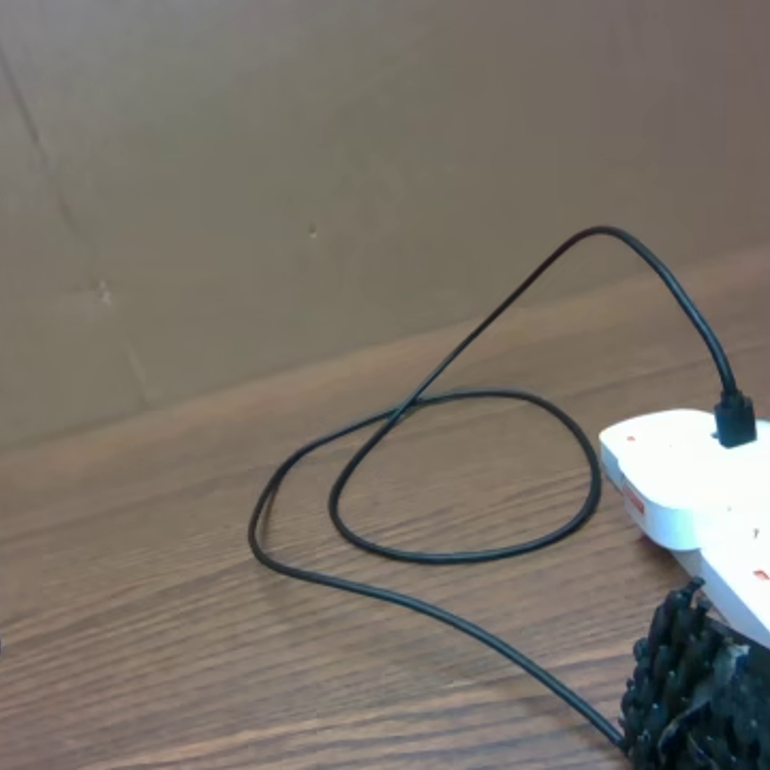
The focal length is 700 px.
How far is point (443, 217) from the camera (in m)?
0.592
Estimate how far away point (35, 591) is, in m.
0.450
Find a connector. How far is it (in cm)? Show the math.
Location: (736, 430)
Edges: (731, 391), (738, 446)
Span in the image = √((738 − 731)² + (446 − 391)²) = 55 px
Actual span ≈ 2.4 cm
Depth = focal length × actual span ÷ span in the image = 700 × 2.4 ÷ 55 = 30.5 cm
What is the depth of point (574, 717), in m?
0.271
